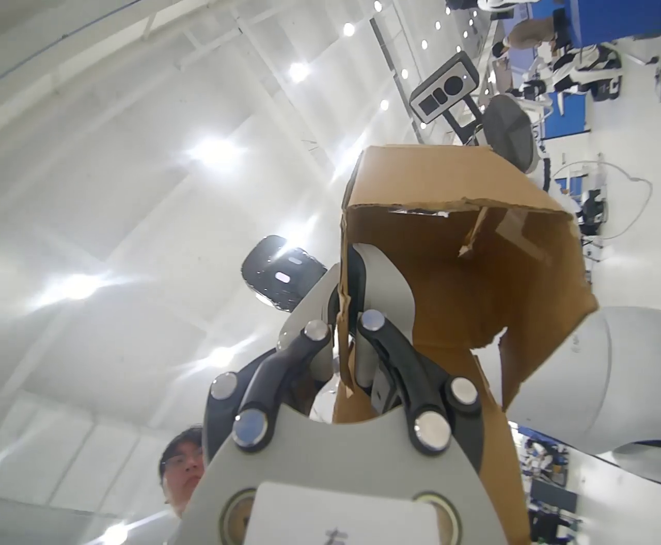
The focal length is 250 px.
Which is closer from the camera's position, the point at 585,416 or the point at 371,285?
the point at 371,285

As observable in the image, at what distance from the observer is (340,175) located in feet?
15.03

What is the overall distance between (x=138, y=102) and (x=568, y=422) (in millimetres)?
4619

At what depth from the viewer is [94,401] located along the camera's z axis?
335.8 cm

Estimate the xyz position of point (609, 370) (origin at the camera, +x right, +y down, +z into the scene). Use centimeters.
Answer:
(34.4, 13.9, 30.3)

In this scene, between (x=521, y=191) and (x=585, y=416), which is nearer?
(x=521, y=191)

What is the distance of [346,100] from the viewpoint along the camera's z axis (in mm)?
4506

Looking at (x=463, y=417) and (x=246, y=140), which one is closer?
(x=463, y=417)

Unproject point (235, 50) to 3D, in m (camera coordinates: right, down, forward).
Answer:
(-1.587, -3.146, 3.410)

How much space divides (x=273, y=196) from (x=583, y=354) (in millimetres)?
4144

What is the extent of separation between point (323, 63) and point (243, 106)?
169.6 cm

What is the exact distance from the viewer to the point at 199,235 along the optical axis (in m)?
3.61

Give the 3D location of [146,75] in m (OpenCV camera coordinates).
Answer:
(-2.566, -2.453, 2.912)

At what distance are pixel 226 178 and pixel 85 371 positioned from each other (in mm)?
3530

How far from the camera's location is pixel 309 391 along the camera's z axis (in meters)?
0.08

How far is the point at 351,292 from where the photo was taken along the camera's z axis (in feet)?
0.35

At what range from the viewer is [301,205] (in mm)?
4279

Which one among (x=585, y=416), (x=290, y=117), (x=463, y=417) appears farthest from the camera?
(x=290, y=117)

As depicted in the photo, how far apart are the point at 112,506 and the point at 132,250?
176.61 inches

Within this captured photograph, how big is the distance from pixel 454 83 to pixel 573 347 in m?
0.38

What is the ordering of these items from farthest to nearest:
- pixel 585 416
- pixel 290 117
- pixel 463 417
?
pixel 290 117
pixel 585 416
pixel 463 417

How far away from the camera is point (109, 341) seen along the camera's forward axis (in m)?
3.34

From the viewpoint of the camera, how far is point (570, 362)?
331 millimetres
